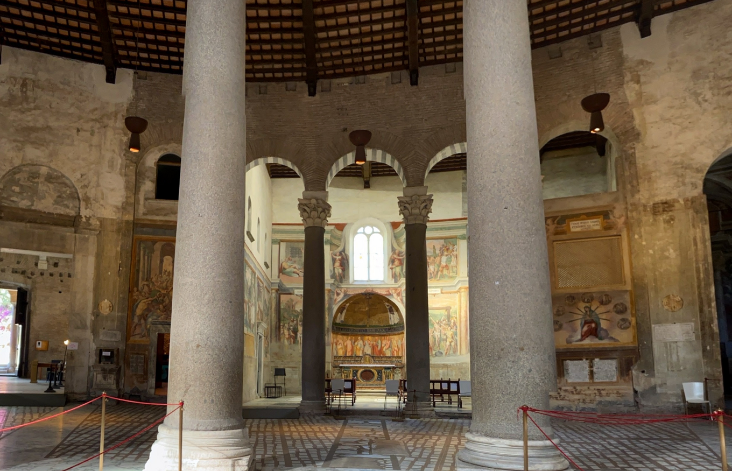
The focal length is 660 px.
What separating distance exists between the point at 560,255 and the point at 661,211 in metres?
2.14

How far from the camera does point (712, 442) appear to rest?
9.81 meters

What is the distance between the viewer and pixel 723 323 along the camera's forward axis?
21.0m

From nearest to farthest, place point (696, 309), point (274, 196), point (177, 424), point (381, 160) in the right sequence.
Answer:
point (177, 424) → point (696, 309) → point (381, 160) → point (274, 196)

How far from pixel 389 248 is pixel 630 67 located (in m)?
12.6

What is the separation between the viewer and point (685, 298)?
13.1 m

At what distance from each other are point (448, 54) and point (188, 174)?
9764 mm

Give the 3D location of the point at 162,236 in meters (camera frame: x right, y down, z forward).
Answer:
(-4.76, 0.01, 15.26)

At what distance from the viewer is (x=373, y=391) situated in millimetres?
23988

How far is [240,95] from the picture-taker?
22.7ft

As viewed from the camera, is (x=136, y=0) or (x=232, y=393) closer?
(x=232, y=393)

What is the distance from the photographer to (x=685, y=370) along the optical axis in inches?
509

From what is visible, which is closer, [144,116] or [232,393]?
[232,393]

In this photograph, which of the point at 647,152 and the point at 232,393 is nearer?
the point at 232,393

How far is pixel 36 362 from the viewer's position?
23108 millimetres

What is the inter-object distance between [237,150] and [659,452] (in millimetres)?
6607

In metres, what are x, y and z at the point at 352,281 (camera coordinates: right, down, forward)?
(-0.54, 1.76, 25.12)

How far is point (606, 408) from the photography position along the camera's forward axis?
13.5 meters

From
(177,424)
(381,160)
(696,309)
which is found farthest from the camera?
(381,160)

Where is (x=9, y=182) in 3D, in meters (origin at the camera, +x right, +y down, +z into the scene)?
(-7.88, -1.18, 14.23)

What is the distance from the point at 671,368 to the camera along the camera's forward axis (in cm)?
1302

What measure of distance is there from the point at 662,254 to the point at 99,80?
42.1 feet

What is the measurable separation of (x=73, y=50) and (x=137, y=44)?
1.57 metres
